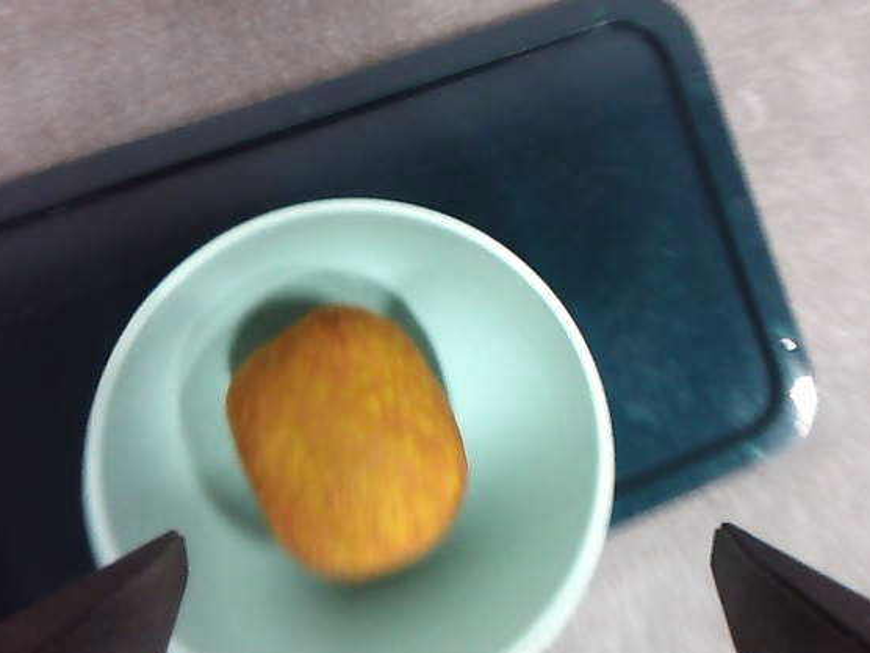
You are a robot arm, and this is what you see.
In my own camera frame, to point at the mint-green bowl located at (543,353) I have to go up.
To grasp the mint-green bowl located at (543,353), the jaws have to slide right.
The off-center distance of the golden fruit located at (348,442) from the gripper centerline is 1.1 in to the left.
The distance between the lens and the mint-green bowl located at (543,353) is 7.5 in.
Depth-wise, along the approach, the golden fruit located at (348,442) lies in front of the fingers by 2.1 in.
